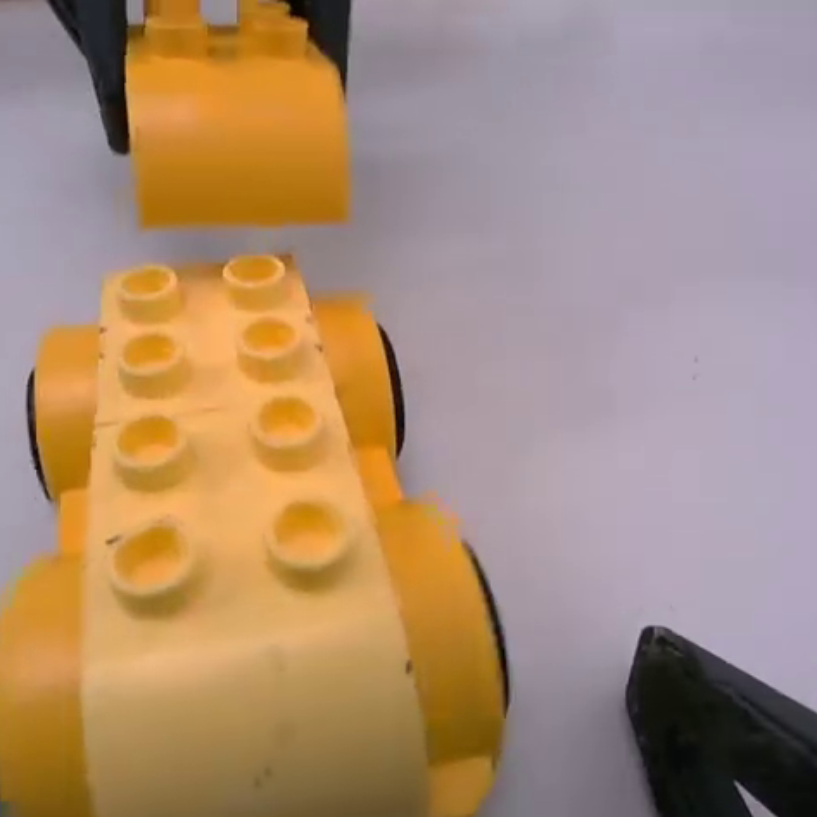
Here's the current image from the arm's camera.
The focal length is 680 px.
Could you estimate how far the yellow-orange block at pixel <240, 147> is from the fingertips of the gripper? The gap is 7.6 centimeters.
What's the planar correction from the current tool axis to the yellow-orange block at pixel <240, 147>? You'd move 1.2 centimeters to the left and 6.6 centimeters up.
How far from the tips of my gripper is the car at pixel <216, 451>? About 3.6 centimeters straight-line.
